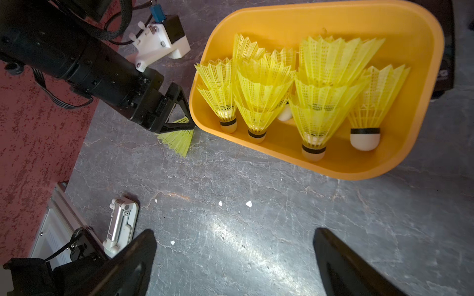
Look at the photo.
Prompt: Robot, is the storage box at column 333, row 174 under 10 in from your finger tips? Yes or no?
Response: yes

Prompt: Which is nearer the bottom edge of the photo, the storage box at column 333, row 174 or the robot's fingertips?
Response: the robot's fingertips

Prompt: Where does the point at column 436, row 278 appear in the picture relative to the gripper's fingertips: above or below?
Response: below

